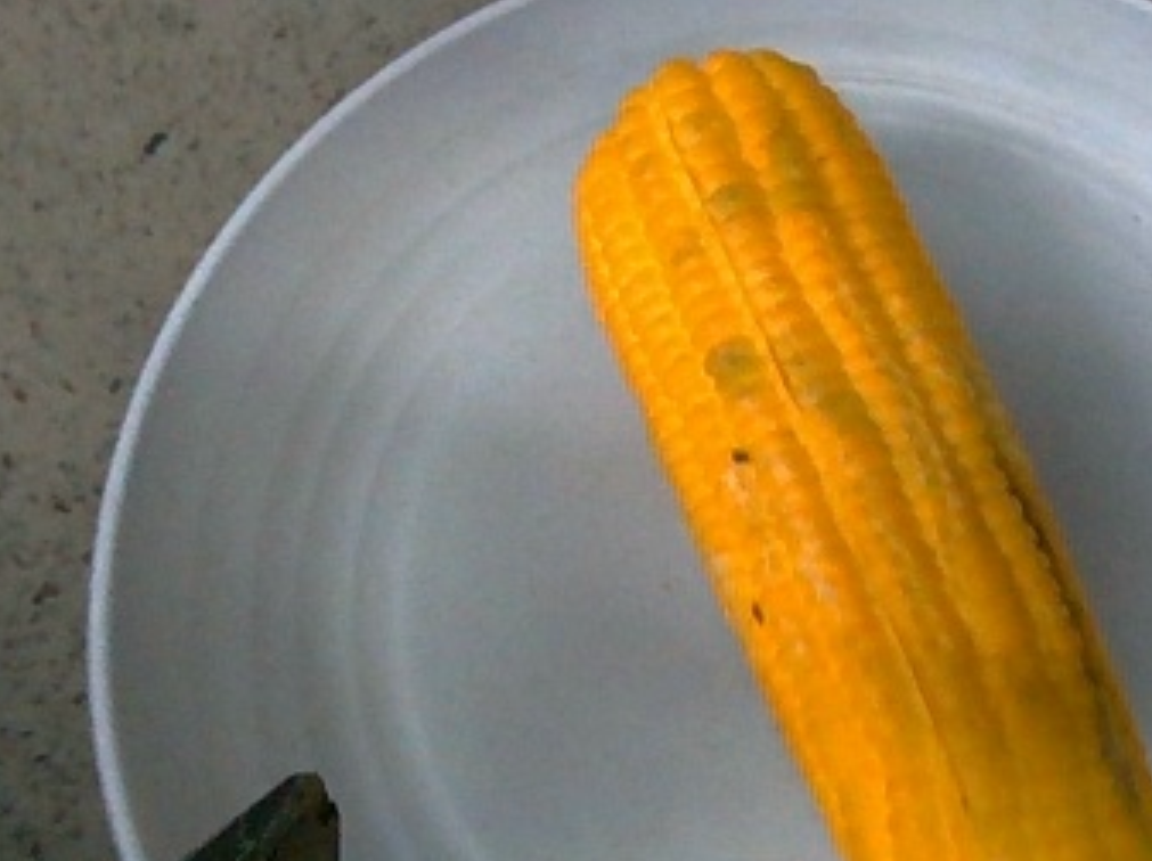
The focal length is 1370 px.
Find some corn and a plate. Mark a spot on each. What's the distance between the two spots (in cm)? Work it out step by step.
Corn: at (866, 541), depth ≈ 17.9 cm
Plate: at (408, 626), depth ≈ 21.6 cm
Gap across the image ≈ 7.2 cm
Depth gap = 21.6 − 17.9 = 3.7 cm
Total distance = √(gap across the image² + depth gap²) = √(7.2² + 3.7²) = 8.1 cm
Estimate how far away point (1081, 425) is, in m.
0.23
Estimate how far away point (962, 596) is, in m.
0.18
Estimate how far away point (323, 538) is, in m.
0.22
